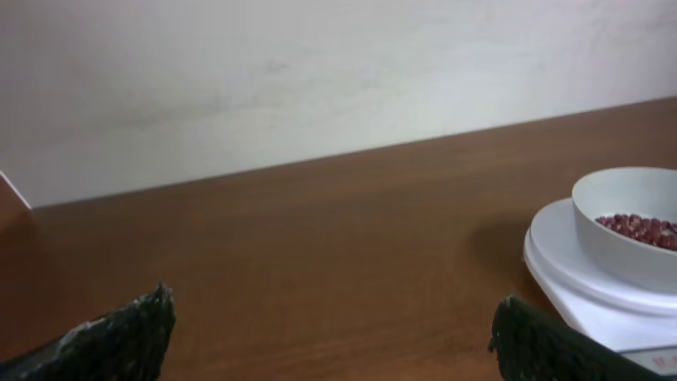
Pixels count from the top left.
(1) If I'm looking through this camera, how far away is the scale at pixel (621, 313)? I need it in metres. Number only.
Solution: 0.253
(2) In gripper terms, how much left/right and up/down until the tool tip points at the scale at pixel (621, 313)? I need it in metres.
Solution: 0.210 right, 0.121 down
